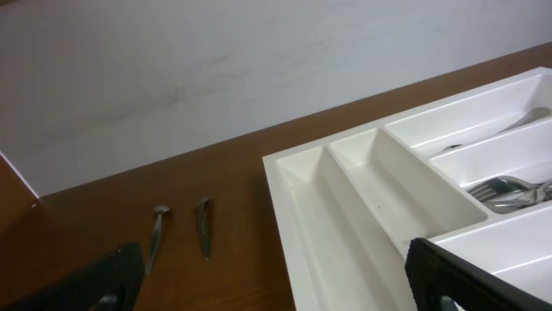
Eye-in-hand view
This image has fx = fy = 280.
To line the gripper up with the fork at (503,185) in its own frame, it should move 9.5 inches right and 3.4 inches down.
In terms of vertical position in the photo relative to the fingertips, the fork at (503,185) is further up.
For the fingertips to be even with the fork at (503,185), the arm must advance 7.2 inches.
